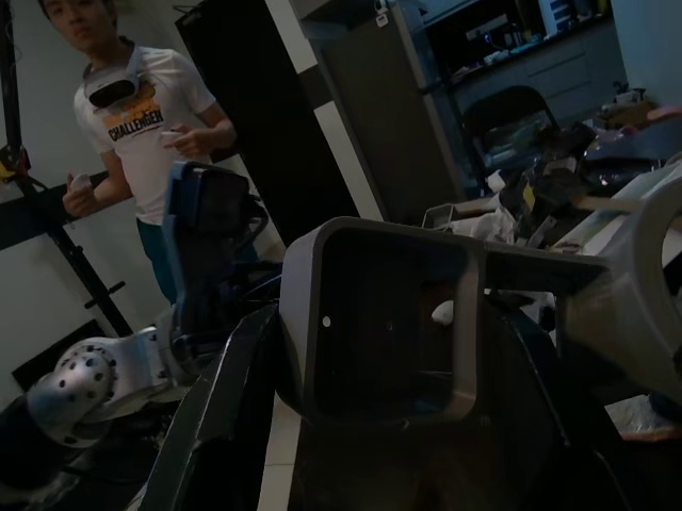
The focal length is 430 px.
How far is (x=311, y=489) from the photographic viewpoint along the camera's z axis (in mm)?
291

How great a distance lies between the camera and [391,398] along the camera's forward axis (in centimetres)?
10.5

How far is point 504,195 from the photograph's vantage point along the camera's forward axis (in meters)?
0.583

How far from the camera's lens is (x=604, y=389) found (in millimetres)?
110

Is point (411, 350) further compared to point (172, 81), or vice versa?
point (172, 81)

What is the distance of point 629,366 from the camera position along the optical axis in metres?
0.099

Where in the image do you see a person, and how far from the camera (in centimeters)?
(139,118), 136.9 centimeters

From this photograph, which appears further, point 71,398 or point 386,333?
point 71,398

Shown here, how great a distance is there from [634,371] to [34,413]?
0.332 m

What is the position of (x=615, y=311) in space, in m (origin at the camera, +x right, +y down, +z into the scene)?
(0.063, 0.014, 0.100)

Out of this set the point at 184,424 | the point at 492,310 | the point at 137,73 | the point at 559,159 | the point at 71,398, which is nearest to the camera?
the point at 184,424

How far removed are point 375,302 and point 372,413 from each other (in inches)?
1.03

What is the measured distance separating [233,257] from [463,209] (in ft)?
1.708

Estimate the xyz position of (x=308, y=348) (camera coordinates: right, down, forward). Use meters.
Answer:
(-0.007, 0.019, 0.084)

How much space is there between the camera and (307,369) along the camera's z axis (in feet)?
0.278

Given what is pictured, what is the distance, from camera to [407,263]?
0.361 feet

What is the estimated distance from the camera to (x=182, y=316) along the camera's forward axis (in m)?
0.239

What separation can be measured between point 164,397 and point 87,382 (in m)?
0.048
